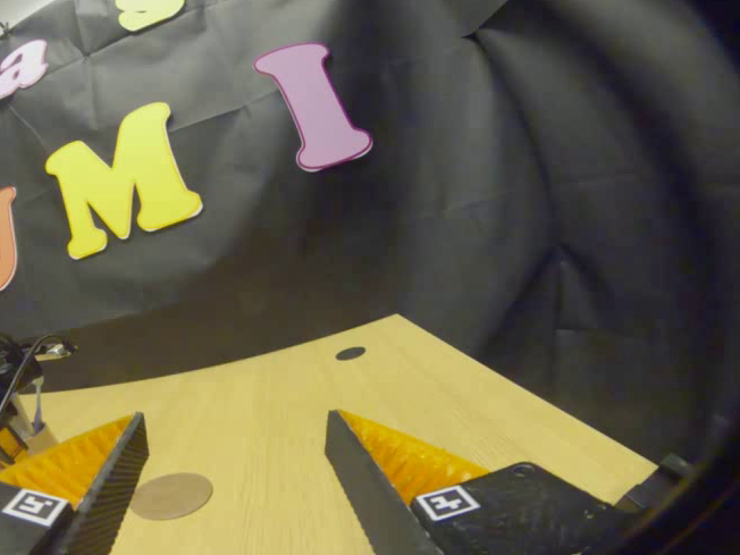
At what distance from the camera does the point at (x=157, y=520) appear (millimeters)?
It's about 234 millimeters away.
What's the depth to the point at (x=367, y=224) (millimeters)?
Approximately 715 millimeters.
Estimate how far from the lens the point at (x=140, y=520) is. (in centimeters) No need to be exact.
Its depth is about 23 centimeters.
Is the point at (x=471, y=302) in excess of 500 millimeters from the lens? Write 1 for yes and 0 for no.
1
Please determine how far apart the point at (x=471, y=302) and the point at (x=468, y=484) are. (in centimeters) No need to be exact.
Around 71 centimeters.
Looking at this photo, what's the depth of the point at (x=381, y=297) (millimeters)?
The depth is 750 millimeters.
